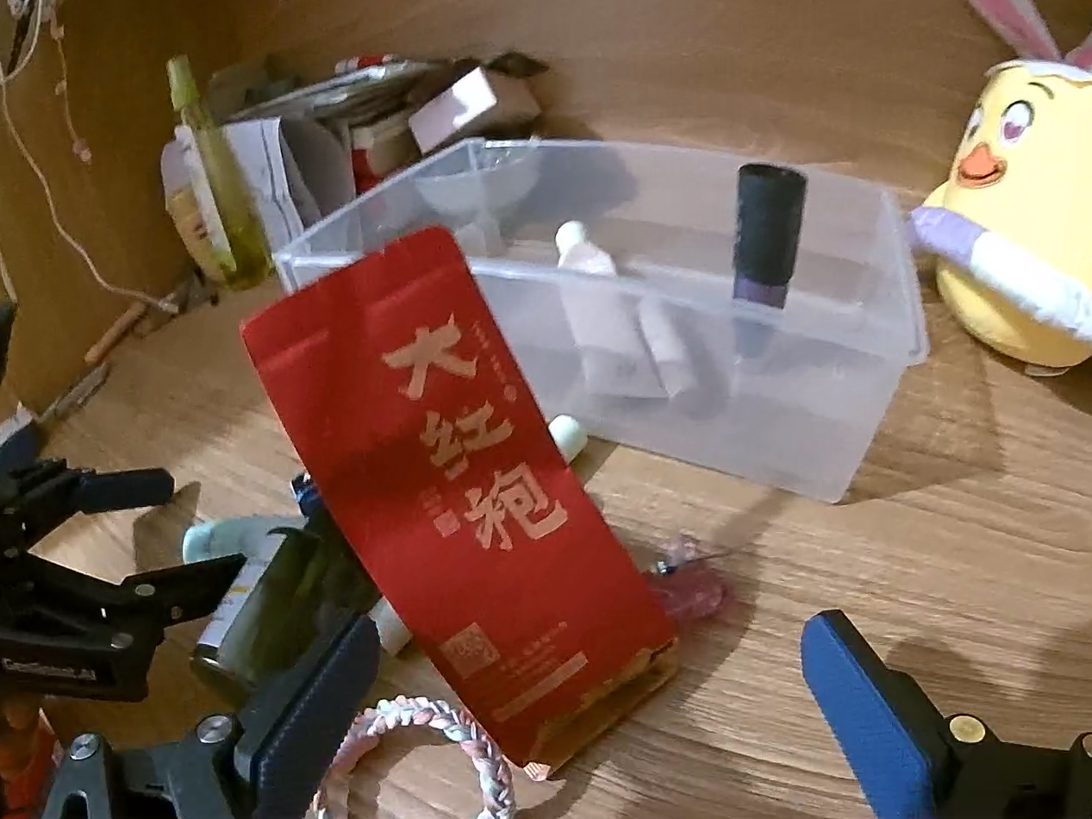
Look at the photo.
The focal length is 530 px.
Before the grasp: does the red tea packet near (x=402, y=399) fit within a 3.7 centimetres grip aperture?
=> No
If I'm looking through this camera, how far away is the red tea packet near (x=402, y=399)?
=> 11.0 centimetres
